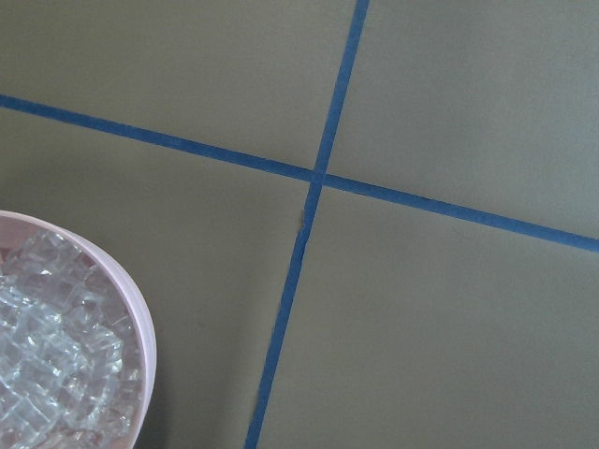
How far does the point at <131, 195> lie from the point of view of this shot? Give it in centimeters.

about 35.6 cm

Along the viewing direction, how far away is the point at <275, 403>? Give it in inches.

about 13.9 in

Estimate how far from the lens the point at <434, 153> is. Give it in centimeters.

about 35.3 cm

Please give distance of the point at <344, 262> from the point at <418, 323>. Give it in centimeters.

about 7.8 cm

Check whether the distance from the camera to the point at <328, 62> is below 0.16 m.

nope

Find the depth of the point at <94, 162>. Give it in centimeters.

about 35.7 cm

